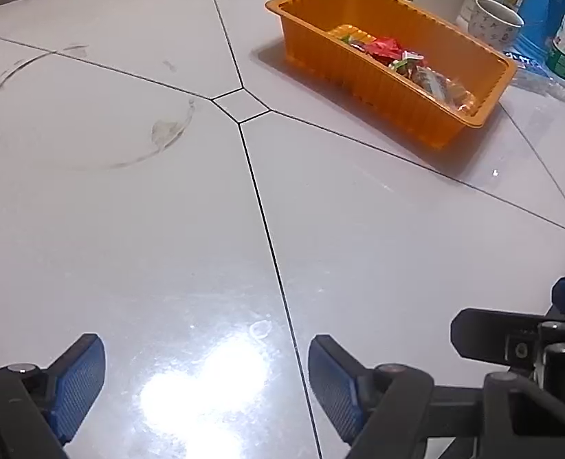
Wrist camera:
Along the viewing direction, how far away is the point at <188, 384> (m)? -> 0.329 metres
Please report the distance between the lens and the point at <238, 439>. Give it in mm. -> 312 millimetres
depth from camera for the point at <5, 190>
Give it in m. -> 0.391 metres
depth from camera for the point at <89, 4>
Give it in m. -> 0.610 metres
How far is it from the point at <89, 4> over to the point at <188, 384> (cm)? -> 53.2 centimetres
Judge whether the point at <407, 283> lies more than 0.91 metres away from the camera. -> no
